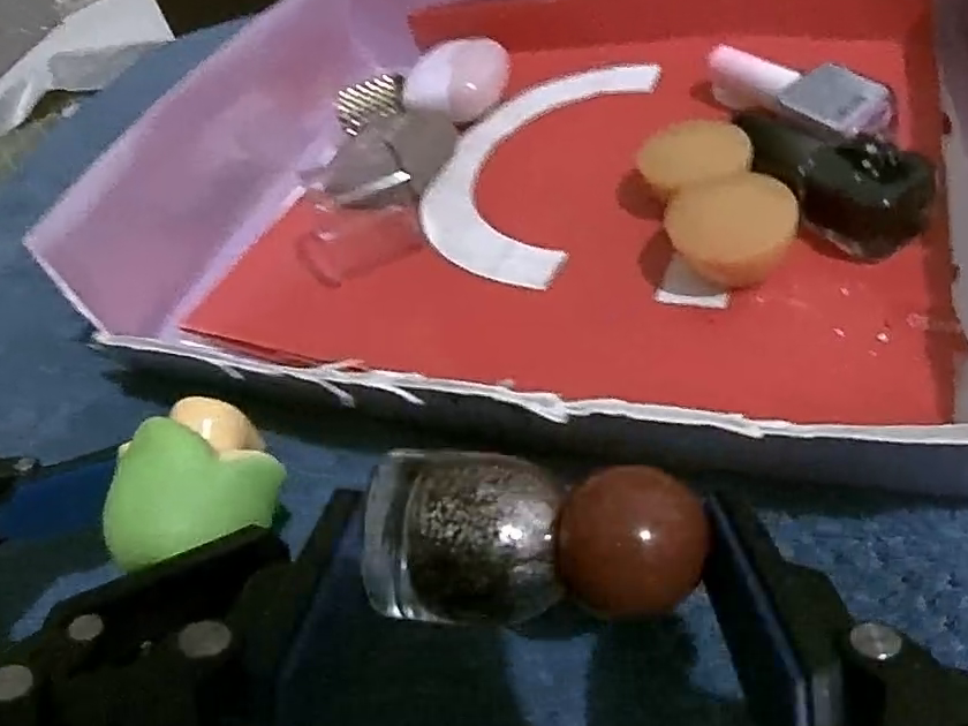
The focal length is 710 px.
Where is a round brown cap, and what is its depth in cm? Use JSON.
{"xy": [634, 539], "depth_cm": 10.4}
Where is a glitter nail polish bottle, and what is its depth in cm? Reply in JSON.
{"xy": [466, 539], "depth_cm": 10.7}
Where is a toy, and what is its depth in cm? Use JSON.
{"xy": [188, 492], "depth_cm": 13.4}
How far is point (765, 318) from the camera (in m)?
0.186
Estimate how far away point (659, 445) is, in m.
0.143
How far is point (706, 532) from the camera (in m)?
0.109
